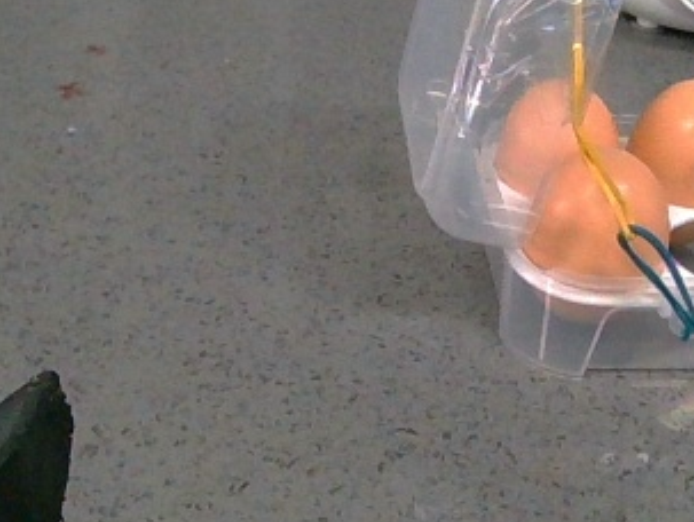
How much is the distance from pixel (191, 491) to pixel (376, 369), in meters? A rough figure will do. 0.07 meters
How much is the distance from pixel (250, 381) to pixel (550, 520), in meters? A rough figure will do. 0.09 meters
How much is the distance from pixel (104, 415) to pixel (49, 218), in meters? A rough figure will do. 0.11 meters
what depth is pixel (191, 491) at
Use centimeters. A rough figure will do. 23 centimeters
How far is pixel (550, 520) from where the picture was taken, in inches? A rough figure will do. 9 inches
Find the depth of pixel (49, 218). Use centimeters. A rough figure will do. 33 centimeters
